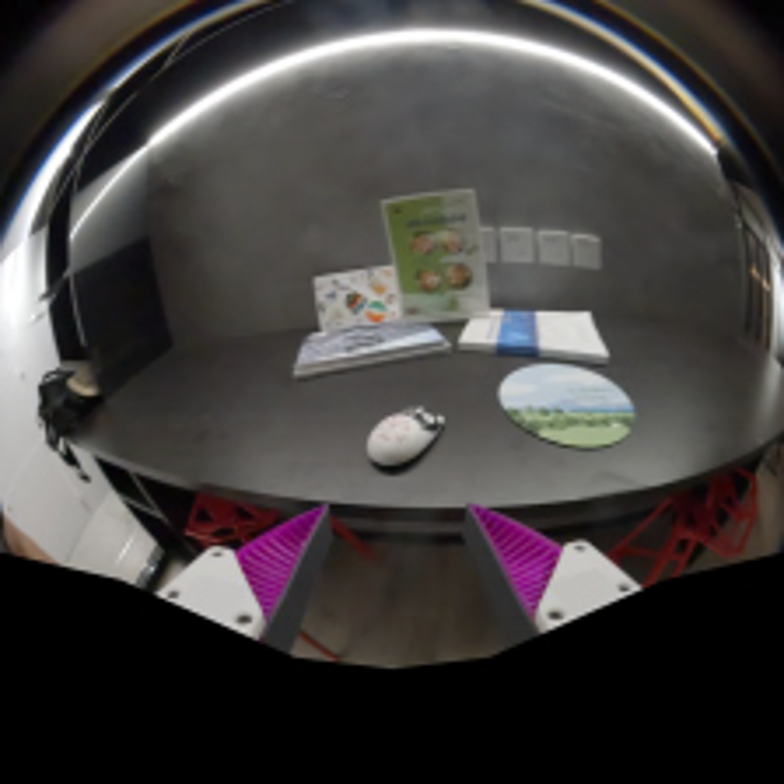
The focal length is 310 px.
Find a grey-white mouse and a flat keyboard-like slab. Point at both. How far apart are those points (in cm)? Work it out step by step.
Grey-white mouse: at (404, 435), depth ≈ 33.4 cm
Flat keyboard-like slab: at (369, 348), depth ≈ 62.2 cm
Offset in the image plane ≈ 14.9 cm
Depth offset = 62.2 − 33.4 = 28.8 cm
Distance = √(offset in the image plane² + depth offset²) = √(14.9² + 28.8²) = 32.4 cm
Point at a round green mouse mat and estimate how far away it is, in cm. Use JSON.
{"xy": [568, 407], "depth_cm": 38.0}
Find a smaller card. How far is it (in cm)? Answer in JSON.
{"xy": [355, 299], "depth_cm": 76.2}
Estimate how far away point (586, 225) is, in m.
0.597
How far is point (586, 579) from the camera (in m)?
0.067
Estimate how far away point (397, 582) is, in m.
1.183
